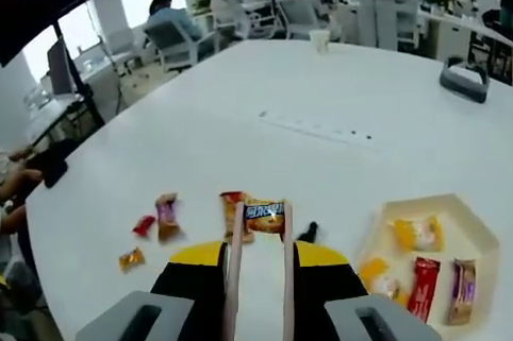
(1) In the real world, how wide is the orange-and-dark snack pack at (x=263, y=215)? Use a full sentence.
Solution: The orange-and-dark snack pack at (x=263, y=215) is approximately 0.023m in width.
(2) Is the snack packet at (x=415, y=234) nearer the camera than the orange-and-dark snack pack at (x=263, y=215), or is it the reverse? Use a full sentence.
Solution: Out of the snack packet at (x=415, y=234) and the orange-and-dark snack pack at (x=263, y=215), closest to the camera is the orange-and-dark snack pack.
